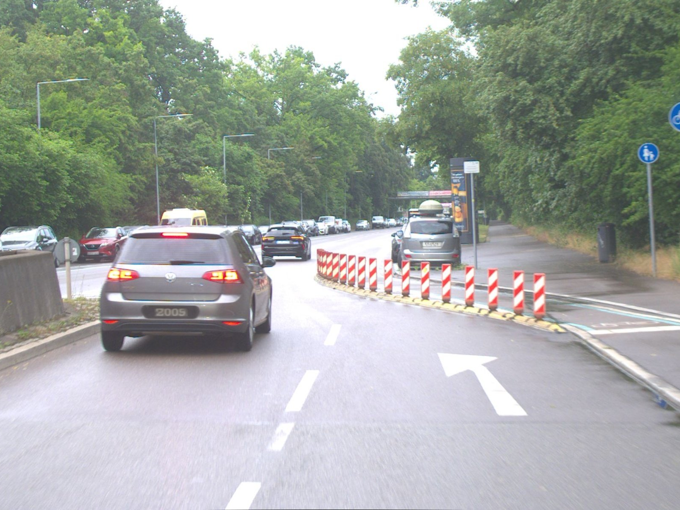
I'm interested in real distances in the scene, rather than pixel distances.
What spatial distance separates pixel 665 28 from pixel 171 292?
72.6ft

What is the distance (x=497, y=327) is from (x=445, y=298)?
21.5ft

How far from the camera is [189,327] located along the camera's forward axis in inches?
601

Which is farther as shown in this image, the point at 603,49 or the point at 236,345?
the point at 603,49

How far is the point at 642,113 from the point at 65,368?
63.2 ft

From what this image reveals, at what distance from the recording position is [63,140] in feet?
206

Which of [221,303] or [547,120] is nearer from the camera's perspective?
[221,303]

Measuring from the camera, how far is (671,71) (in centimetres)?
3464

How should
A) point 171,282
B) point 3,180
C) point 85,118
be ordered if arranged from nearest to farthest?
point 171,282 < point 3,180 < point 85,118

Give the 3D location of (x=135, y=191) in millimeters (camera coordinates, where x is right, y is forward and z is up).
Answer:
(-10562, 75101, 3231)

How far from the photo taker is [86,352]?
16897 mm

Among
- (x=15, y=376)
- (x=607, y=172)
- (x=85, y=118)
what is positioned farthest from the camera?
(x=85, y=118)

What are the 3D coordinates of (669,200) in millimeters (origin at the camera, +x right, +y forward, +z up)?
(7023, 31084, 1150)

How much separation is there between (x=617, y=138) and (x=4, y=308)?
19.2 meters

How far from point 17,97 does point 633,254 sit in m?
41.2

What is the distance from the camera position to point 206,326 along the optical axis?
15.3m

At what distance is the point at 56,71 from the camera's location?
78.9m

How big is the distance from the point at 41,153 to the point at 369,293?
3449 cm

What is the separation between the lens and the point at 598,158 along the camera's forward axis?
32.7 meters

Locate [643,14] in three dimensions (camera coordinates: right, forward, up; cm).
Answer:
(710, 3419, 560)

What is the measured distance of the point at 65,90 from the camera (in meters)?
79.3

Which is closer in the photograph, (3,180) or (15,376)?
(15,376)

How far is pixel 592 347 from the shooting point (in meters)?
17.4
